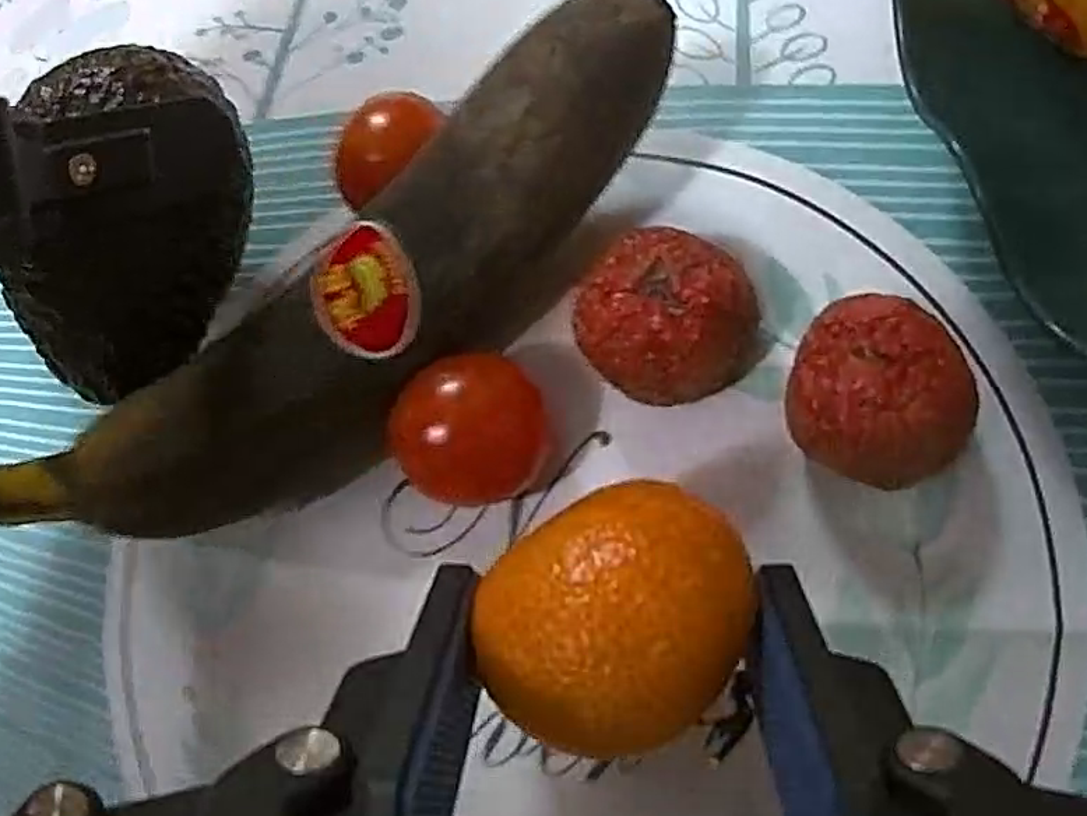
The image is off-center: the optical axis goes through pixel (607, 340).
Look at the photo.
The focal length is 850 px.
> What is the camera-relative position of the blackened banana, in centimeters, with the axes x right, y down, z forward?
-3.6, -1.1, 14.1
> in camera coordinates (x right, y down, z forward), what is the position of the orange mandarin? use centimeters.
0.0, 3.1, 10.3
